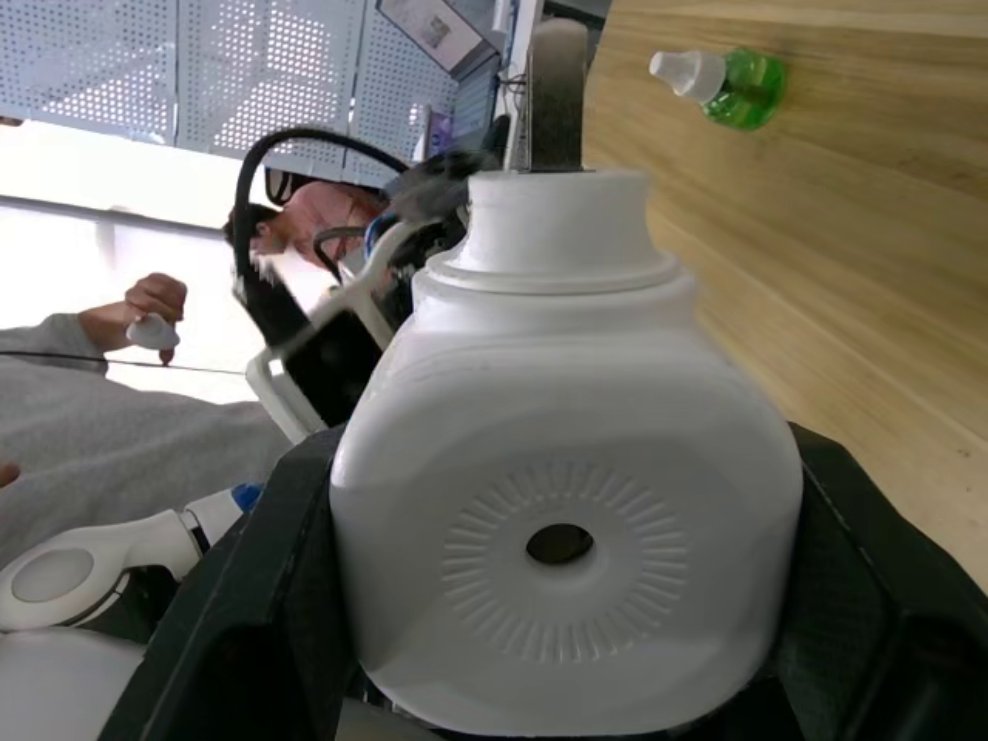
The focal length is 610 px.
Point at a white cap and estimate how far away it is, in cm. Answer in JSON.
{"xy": [695, 76], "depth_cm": 35.4}
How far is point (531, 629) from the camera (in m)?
0.076
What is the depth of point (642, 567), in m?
0.073
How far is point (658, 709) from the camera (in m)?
0.078
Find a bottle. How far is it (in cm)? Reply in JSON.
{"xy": [738, 85], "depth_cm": 35.6}
